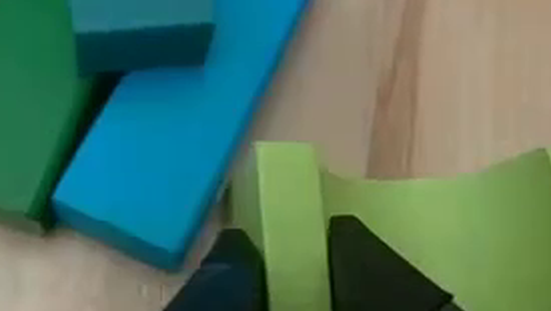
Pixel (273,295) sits 9.1 centimetres from the camera.
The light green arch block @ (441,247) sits 11.7 centimetres from the camera.
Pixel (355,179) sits 11.9 centimetres from the camera.
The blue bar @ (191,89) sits 11.3 centimetres from the camera.
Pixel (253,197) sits 10.0 centimetres from the camera.
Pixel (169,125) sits 10.9 centimetres from the camera.
